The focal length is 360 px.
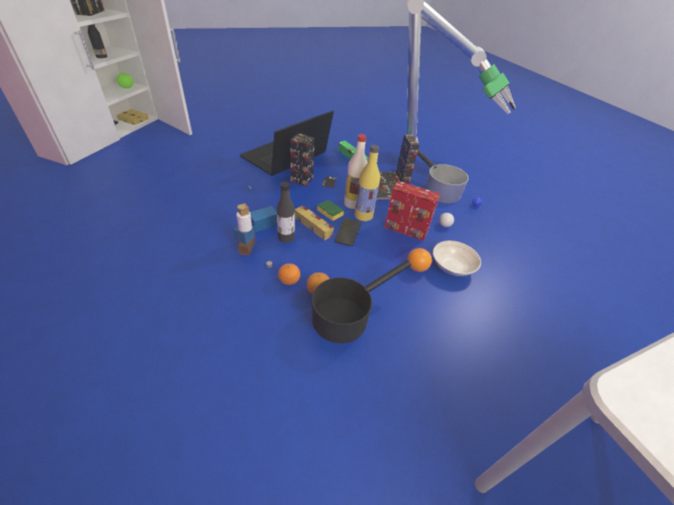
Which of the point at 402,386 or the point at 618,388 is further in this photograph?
the point at 402,386

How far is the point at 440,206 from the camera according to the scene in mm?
1543

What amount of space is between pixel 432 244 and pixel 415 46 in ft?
2.680

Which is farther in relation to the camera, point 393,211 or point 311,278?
point 393,211

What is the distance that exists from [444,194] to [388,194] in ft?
0.784

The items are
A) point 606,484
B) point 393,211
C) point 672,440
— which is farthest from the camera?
point 393,211

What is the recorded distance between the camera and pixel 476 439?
84.6 cm

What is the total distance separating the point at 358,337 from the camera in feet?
3.366

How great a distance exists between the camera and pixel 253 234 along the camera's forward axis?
1.230 m

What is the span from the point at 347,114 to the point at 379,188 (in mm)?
841

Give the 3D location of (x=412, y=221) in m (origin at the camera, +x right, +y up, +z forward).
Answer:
(0.282, 0.115, 1.334)

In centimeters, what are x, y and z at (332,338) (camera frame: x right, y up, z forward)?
(-1.3, -24.2, 99.6)

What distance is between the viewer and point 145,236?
1263 millimetres

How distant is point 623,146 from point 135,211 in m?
2.687

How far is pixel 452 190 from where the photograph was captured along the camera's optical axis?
1.521 metres

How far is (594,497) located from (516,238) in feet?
2.910

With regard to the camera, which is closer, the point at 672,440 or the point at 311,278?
the point at 672,440

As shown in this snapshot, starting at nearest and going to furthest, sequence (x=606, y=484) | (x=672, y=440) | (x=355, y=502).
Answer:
(x=672, y=440), (x=355, y=502), (x=606, y=484)

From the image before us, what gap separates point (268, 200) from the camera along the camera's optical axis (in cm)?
147.7

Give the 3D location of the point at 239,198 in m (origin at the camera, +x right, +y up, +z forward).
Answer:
(-0.403, 0.225, 1.474)

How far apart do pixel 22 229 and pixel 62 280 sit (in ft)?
1.116

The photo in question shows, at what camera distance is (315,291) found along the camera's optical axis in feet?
3.359

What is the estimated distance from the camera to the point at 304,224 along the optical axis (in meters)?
1.375
